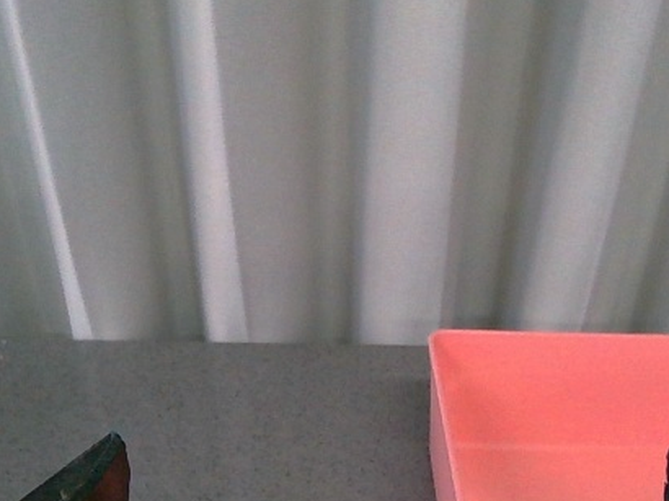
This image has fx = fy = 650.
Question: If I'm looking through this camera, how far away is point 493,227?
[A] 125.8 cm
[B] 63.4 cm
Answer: B

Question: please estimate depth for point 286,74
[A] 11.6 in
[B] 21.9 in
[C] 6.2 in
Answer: B

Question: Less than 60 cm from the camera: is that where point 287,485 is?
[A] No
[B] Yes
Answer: B

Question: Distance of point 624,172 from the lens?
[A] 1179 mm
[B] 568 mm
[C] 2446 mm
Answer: B

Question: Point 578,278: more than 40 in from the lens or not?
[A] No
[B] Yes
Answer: A

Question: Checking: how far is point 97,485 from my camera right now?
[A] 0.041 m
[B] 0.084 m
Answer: B

